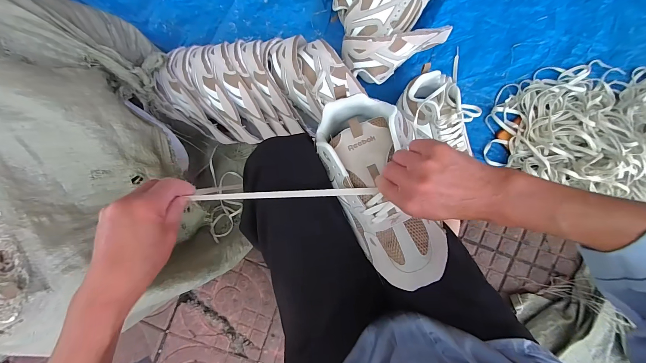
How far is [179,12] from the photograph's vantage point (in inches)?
30.05

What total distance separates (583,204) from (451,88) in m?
0.427

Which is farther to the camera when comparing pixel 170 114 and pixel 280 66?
pixel 170 114

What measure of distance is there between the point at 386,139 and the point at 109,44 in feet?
2.079

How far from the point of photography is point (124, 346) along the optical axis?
0.740m

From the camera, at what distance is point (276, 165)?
1.131ft

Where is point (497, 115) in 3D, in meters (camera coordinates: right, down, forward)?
(0.400, -0.150, 0.648)

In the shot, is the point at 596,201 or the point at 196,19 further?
the point at 196,19

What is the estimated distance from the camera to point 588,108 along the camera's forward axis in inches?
23.72

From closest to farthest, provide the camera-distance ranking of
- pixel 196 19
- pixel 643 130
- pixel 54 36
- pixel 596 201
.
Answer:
1. pixel 596 201
2. pixel 54 36
3. pixel 643 130
4. pixel 196 19

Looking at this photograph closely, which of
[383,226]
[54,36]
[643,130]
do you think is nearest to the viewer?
[383,226]

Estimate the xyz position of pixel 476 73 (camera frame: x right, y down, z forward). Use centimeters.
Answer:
(36.0, -25.5, 66.6)

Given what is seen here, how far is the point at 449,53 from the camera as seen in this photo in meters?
0.677

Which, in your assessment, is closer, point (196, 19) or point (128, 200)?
point (128, 200)

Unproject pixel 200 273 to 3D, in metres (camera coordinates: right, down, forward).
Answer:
(-0.251, 0.189, 0.579)

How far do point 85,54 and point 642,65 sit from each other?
112.1cm

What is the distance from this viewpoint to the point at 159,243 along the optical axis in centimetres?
24.6

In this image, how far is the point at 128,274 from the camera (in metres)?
0.228

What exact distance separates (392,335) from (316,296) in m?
0.106

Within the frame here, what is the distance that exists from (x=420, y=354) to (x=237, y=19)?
82.5 cm

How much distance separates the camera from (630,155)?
1.795 feet

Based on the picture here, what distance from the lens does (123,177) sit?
1.655 feet

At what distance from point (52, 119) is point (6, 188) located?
0.418ft
